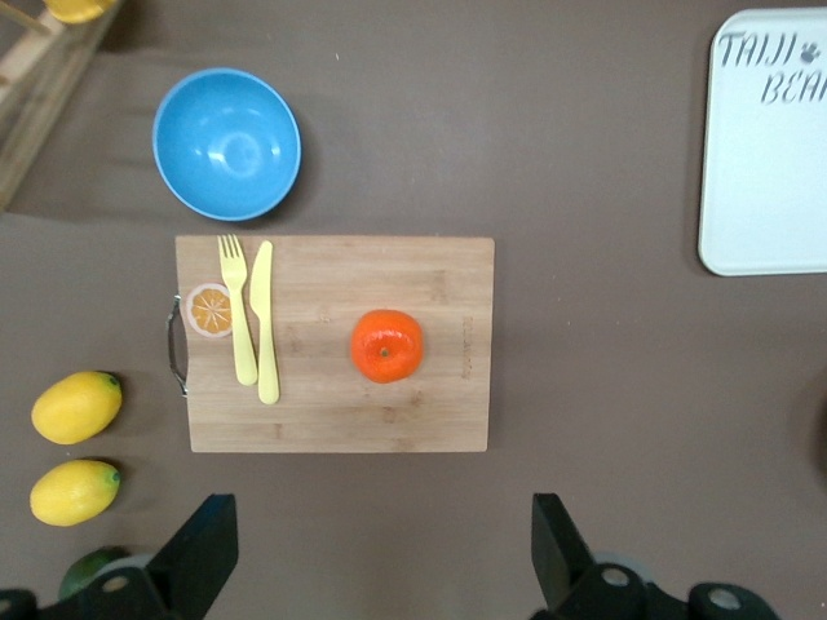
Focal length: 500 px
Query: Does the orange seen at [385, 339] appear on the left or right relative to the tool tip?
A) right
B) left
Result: B
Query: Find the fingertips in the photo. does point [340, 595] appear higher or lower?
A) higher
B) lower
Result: B
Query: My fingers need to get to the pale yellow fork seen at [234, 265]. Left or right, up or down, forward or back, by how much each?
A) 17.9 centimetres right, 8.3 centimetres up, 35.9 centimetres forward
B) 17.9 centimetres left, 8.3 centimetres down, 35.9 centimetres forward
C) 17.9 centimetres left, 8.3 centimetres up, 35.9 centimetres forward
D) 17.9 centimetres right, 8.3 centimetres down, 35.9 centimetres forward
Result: C
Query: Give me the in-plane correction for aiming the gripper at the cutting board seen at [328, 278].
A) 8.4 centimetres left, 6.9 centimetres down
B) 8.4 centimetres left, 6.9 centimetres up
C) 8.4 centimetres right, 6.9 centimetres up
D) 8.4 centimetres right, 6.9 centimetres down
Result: B
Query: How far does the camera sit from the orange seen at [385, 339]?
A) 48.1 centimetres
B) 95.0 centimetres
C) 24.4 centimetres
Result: A
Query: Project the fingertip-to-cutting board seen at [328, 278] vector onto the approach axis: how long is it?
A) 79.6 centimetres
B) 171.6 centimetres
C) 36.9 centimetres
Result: C
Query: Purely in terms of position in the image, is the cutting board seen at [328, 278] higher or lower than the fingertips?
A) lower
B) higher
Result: B
